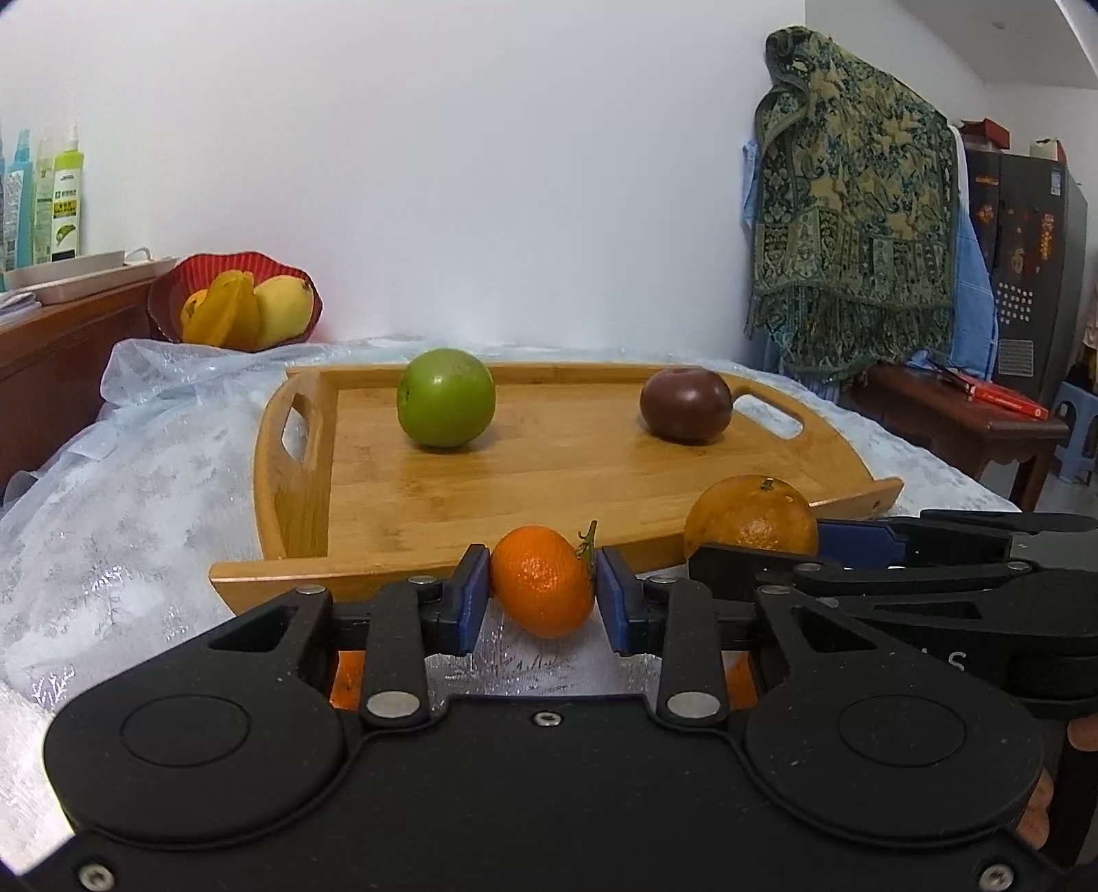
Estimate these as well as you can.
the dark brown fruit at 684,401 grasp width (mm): 65
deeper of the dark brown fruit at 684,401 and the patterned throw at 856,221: patterned throw
